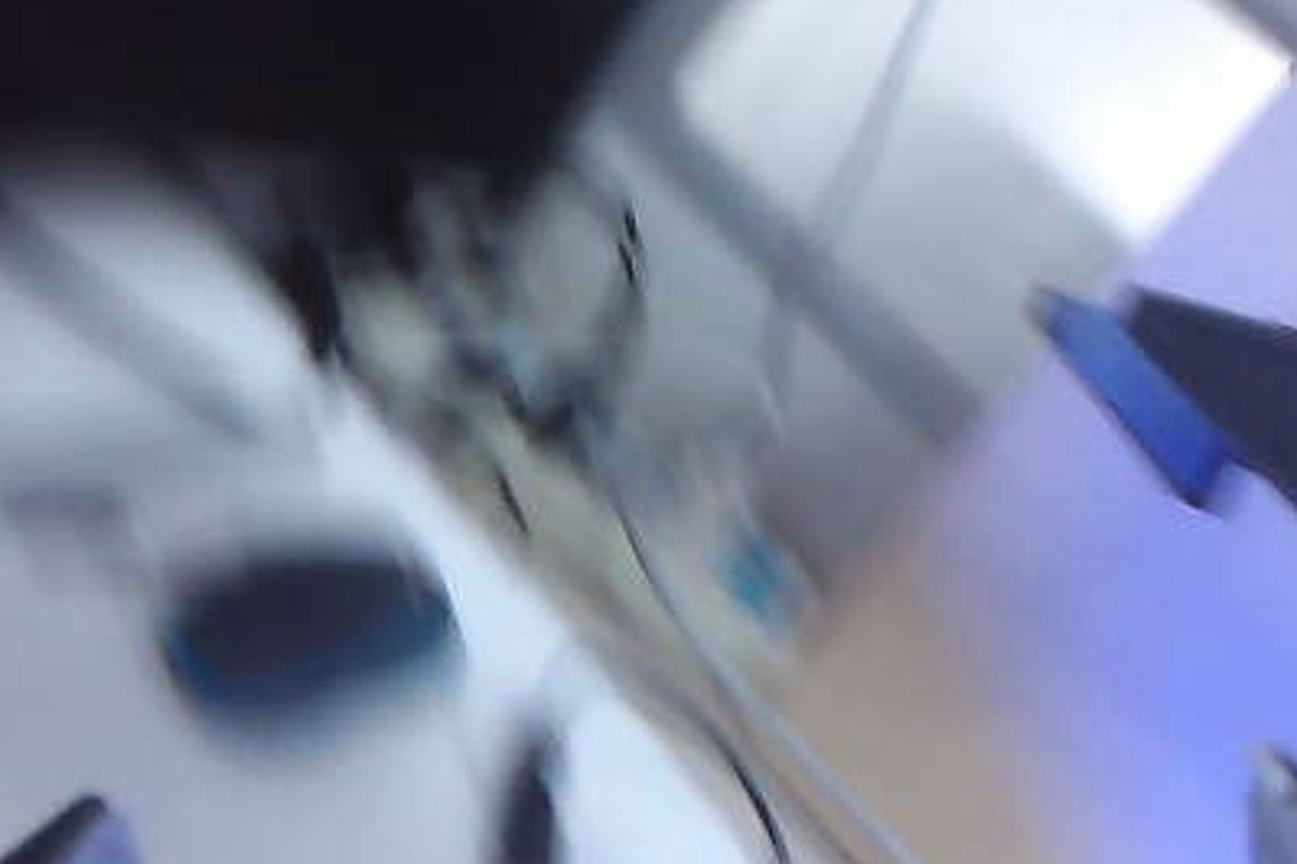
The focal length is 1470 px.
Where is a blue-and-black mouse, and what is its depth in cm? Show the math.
Location: (307, 630)
Edge pixels: (172, 669), (436, 576)
Apparent size = √((436 − 172)² + (669 − 576)²) = 280 px
Physical size ≈ 8.2 cm
Distance = focal length × physical size / apparent size = 1470 × 8.2 / 280 = 43.0 cm
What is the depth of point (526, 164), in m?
0.632
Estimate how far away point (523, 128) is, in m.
0.611
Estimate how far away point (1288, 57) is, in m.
0.729
